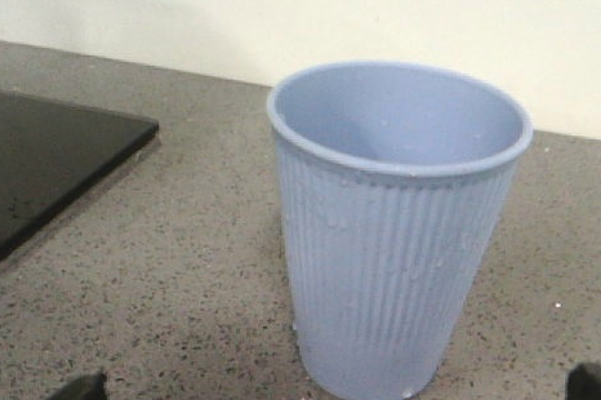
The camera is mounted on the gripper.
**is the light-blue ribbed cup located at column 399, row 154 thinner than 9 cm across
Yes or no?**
Yes

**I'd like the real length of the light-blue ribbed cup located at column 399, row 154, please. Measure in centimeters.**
Estimated 11.5 cm.

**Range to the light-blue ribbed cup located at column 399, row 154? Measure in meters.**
Somewhere near 0.234 m.

